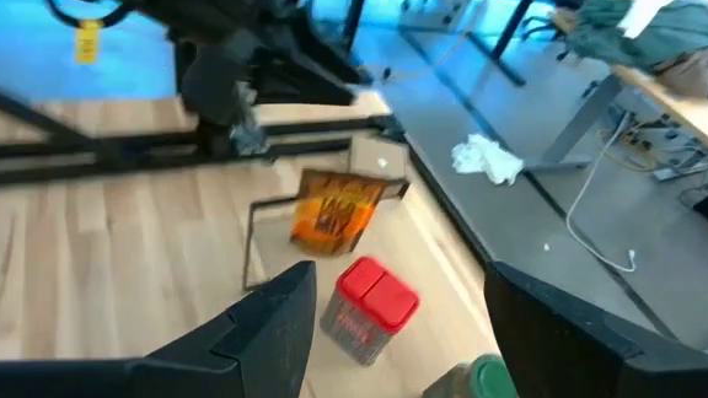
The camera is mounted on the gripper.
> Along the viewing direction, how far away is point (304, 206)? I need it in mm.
389
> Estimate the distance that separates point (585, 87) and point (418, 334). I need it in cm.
384.6
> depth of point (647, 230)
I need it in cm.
228.6
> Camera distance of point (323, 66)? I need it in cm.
34.2
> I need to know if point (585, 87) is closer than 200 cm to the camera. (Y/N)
N
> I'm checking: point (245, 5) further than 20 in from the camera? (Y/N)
N
